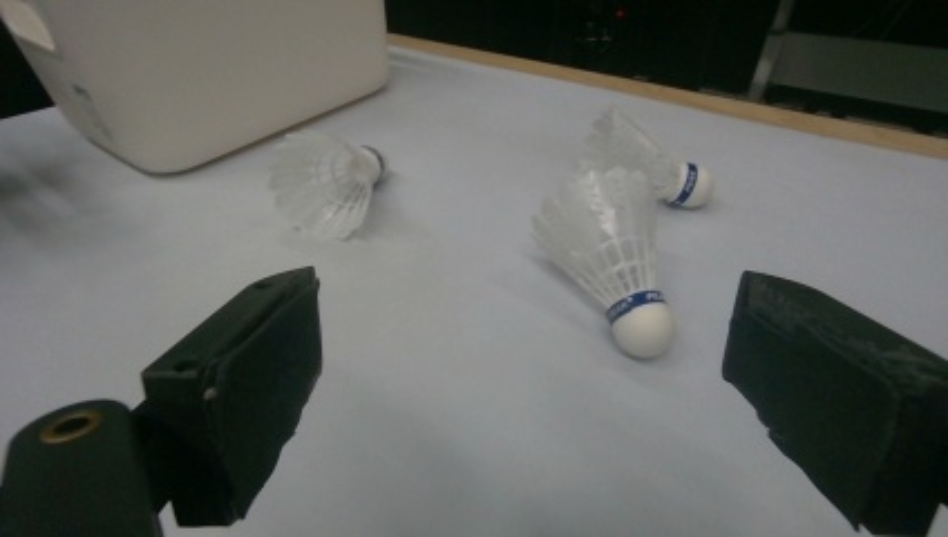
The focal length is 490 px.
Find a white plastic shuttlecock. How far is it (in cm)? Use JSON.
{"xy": [593, 222], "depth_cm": 21.8}
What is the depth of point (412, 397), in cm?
20.4
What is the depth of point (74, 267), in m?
0.275
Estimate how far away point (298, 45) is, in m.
0.372
